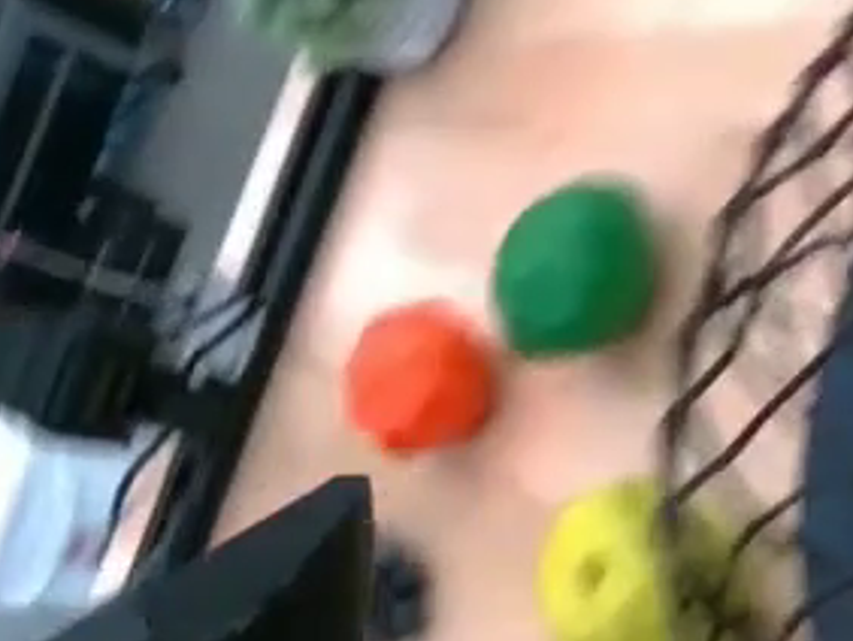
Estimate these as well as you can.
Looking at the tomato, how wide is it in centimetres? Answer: 7.8
